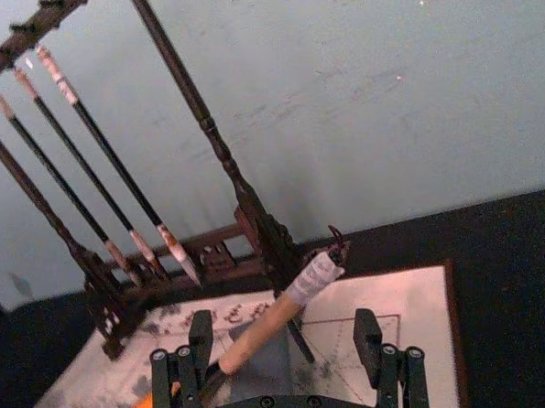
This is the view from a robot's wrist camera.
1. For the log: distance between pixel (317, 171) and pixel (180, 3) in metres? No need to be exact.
0.23m.
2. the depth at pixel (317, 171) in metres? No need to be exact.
0.42m.
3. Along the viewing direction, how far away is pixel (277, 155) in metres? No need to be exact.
0.43m.
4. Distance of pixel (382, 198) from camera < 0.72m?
Yes.
